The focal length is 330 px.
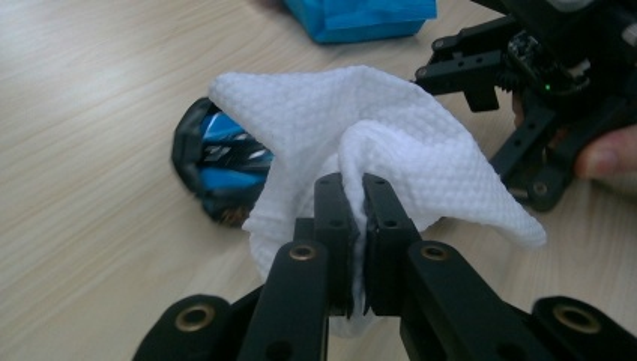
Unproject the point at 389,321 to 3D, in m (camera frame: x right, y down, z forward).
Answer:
(0.034, 0.068, 0.158)

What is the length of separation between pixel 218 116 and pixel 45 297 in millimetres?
116

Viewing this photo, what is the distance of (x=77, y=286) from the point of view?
0.488 ft

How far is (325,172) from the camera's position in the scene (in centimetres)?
11.6

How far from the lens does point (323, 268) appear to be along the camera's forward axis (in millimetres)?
64

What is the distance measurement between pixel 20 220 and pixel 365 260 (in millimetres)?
181

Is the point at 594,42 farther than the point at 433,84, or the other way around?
the point at 433,84

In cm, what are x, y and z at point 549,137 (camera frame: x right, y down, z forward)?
(11.4, -2.1, 16.0)

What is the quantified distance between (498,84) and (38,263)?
0.255 meters

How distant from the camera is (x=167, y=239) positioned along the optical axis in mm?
167

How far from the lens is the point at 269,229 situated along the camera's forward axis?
0.402ft

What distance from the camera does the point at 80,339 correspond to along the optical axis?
0.449 ft

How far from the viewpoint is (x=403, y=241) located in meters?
0.075

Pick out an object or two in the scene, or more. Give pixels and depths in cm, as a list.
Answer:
- white wipe (376, 142): 10.6 cm

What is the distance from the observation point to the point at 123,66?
0.797 ft

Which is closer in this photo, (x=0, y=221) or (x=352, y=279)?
(x=352, y=279)

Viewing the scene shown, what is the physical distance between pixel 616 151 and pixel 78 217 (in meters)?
0.255

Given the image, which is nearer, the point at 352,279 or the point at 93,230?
the point at 352,279
